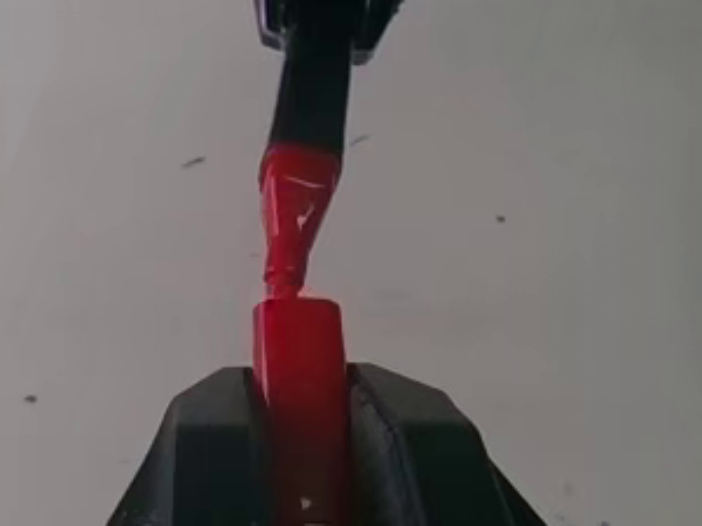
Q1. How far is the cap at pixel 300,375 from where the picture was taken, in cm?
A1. 9.7 centimetres

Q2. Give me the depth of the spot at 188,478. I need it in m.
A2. 0.071 metres

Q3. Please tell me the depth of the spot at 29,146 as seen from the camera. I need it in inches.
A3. 10.9 inches

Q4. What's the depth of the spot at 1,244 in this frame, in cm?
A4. 24.8 centimetres

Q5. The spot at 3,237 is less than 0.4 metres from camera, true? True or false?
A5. true

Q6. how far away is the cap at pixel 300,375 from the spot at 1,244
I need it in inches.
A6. 7.0 inches

